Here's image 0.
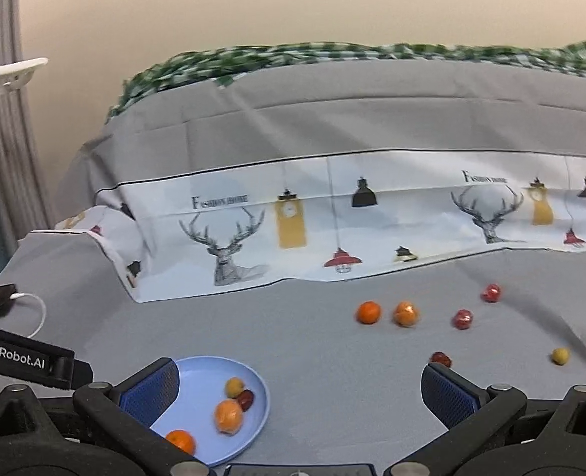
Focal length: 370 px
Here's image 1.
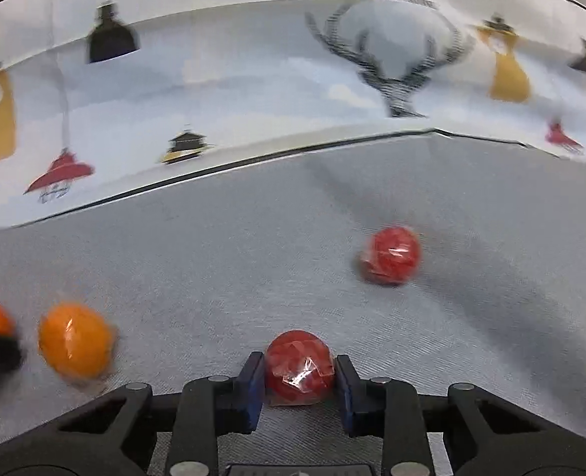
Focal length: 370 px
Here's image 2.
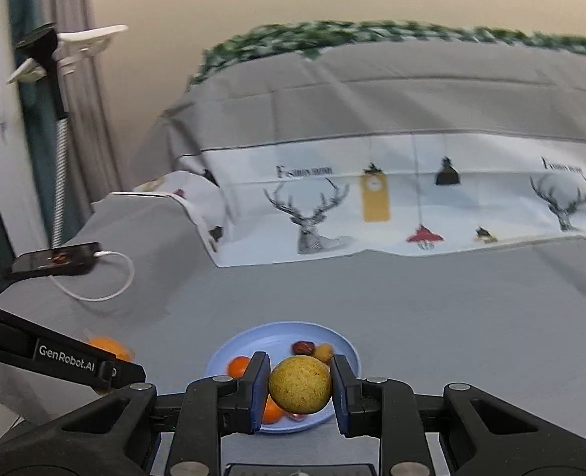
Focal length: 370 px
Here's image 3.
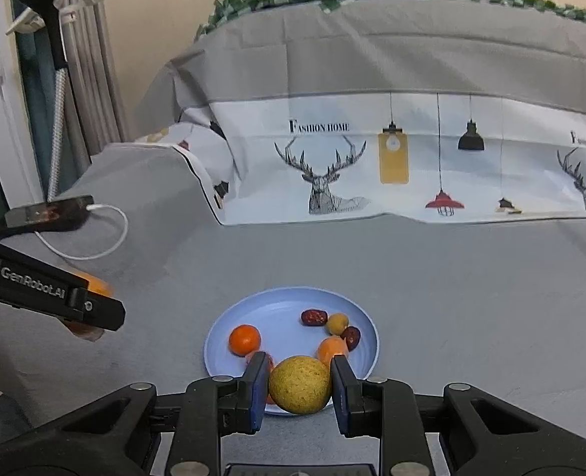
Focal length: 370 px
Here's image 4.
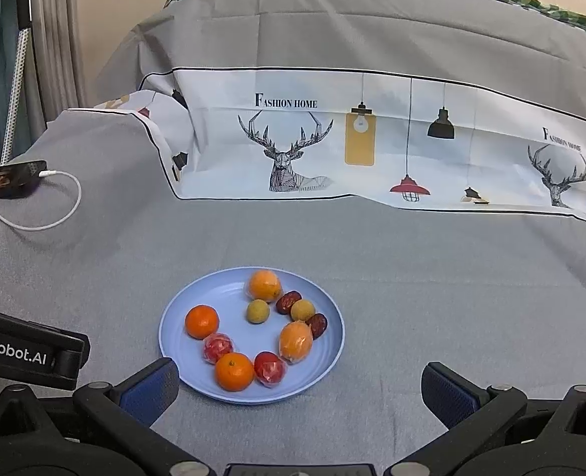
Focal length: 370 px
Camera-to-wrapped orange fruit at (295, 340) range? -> 36.5 cm.
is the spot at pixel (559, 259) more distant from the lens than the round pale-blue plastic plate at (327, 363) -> Yes.
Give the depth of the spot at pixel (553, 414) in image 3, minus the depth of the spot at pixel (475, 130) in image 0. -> -47.6 cm.
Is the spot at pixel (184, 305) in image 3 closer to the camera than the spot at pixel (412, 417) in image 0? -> No.
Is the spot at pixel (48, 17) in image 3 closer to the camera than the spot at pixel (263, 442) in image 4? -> No.
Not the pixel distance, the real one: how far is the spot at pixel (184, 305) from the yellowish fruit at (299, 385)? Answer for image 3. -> 41.8 cm.
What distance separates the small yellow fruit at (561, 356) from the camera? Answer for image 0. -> 41.7 cm.
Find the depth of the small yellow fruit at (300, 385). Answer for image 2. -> 11.5 cm.
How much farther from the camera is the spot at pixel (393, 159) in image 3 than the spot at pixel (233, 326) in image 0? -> 12.9 cm.
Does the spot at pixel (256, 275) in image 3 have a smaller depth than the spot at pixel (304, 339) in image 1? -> No.
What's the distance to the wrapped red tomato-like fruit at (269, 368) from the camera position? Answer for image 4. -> 33.3 cm.
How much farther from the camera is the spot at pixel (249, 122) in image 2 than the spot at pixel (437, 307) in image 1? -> 66.6 cm.
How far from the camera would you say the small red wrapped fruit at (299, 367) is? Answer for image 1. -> 12.3 cm.
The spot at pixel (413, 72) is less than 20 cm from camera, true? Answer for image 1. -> No.
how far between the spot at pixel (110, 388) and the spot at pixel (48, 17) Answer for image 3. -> 84.4 cm.
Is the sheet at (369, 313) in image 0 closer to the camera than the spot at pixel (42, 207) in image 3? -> No.
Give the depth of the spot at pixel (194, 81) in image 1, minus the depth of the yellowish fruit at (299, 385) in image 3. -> 23.6 cm.
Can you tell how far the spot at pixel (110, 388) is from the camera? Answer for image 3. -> 34.0 cm.
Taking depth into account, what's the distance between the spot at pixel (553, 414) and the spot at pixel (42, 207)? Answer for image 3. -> 69.1 cm.
